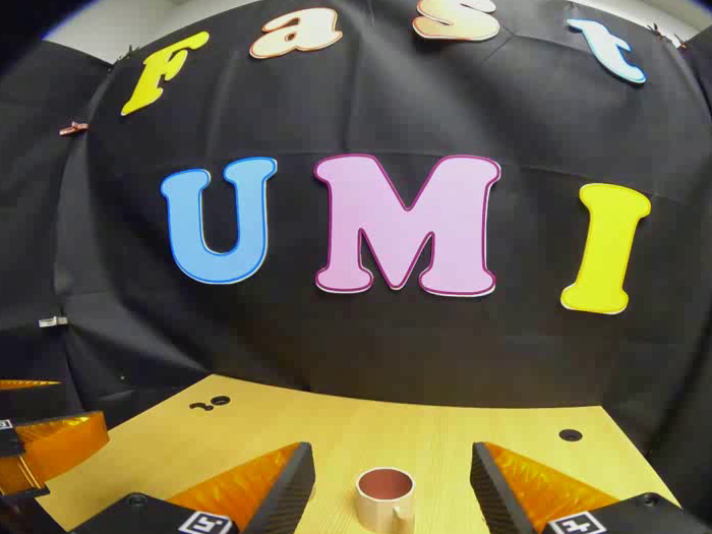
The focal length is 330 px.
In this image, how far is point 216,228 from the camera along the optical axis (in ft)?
2.31

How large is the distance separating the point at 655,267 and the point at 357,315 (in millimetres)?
662

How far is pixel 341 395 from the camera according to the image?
747 mm

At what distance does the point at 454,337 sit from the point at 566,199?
387mm

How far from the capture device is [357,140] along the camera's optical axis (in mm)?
609

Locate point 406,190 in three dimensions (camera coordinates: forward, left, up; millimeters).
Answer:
(601, -92, 165)

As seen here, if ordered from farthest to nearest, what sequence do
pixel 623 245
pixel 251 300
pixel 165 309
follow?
1. pixel 165 309
2. pixel 251 300
3. pixel 623 245

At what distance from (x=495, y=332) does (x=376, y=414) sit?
33.4 cm

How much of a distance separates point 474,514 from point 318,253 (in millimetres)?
596

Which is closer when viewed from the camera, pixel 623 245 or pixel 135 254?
pixel 623 245

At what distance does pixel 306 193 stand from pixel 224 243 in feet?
0.76

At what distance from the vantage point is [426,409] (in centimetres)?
66.8

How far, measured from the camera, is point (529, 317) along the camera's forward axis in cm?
57.2

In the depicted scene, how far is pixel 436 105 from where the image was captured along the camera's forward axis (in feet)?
1.85

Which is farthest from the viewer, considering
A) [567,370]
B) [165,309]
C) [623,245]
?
[165,309]

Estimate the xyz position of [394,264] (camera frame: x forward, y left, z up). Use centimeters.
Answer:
(62.2, -7.2, 0.5)

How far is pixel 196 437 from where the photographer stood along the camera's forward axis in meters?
0.55

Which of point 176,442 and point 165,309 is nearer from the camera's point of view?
point 176,442

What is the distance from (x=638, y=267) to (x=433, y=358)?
0.50 m

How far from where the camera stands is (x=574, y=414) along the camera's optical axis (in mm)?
545

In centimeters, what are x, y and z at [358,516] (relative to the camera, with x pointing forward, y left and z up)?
(31.0, 0.8, -36.4)

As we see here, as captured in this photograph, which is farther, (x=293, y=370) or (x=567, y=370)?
(x=293, y=370)

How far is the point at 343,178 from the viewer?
0.62 metres
